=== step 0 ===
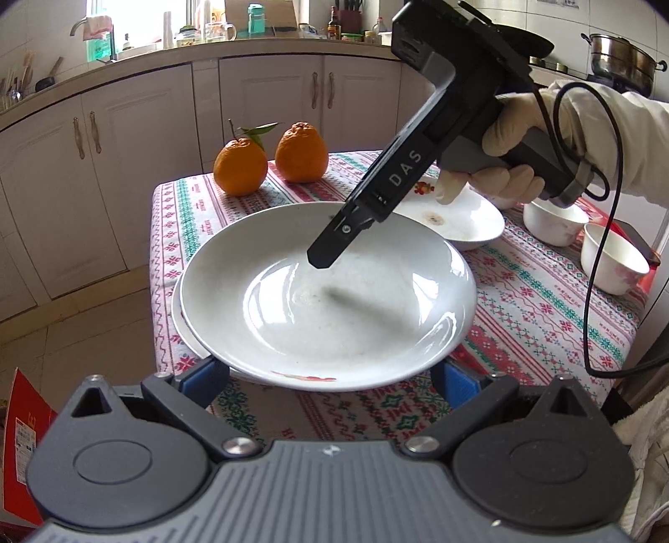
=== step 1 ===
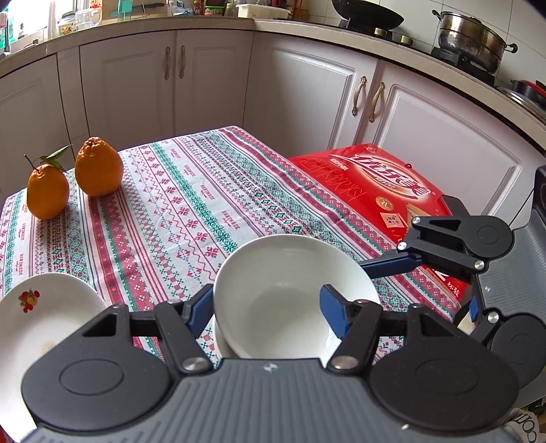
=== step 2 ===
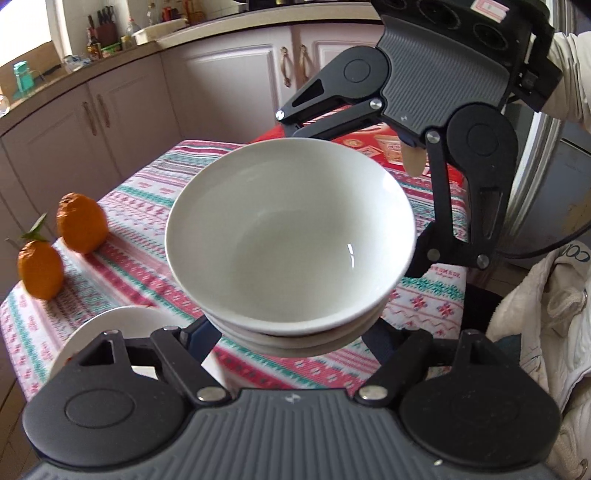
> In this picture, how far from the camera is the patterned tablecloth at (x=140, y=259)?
About 31.6 centimeters
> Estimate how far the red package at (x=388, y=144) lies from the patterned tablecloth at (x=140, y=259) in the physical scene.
About 49.2 centimeters
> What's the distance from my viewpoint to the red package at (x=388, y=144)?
About 51.2 centimeters
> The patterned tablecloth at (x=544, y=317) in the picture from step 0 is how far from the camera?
About 24.7 centimeters
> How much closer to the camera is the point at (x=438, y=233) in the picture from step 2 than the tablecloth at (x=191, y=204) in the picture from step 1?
22.4 centimeters
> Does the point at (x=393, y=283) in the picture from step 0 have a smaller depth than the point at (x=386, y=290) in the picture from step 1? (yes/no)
Yes
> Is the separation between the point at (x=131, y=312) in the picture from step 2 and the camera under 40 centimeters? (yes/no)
Yes
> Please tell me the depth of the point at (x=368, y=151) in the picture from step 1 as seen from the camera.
About 61.8 centimeters
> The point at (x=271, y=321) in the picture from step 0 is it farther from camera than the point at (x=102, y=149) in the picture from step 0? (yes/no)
No
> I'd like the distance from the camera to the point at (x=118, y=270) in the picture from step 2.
About 30.4 centimeters
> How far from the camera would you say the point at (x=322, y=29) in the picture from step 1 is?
About 63.9 centimeters
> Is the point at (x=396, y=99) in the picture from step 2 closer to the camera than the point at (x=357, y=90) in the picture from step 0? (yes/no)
Yes
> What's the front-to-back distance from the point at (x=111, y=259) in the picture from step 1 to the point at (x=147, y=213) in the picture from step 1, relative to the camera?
About 6.6 centimeters
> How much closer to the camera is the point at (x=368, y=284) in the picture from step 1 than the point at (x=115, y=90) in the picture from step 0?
47.1 centimeters
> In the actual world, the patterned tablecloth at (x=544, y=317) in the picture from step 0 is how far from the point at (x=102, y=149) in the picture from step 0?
About 113.5 centimeters
